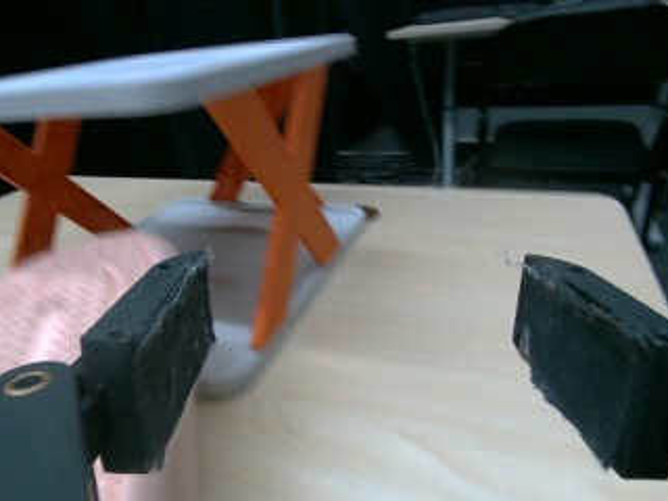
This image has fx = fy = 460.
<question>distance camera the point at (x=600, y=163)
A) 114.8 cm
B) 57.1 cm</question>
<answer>A) 114.8 cm</answer>
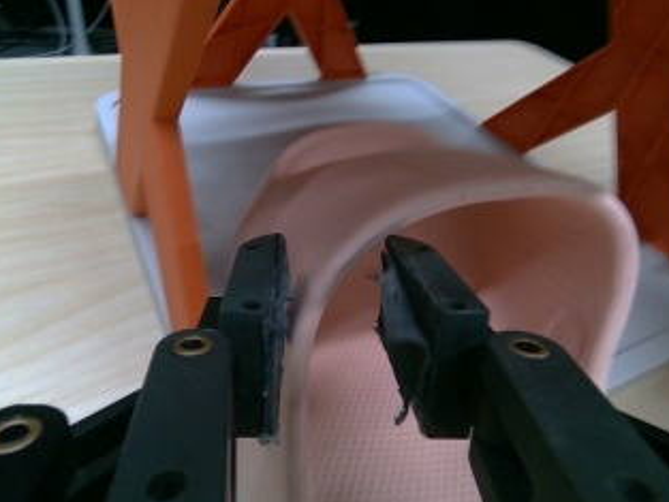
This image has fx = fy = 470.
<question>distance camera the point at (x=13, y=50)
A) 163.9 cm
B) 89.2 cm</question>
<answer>A) 163.9 cm</answer>
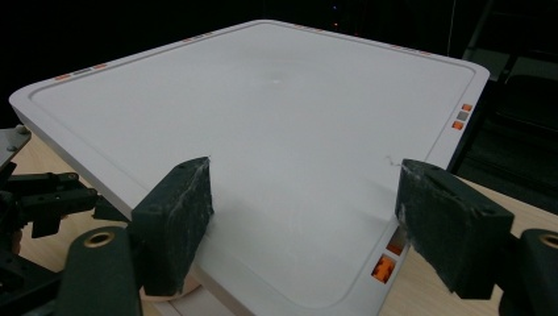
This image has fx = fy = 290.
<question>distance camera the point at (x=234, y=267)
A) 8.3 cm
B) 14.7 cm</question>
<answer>A) 8.3 cm</answer>
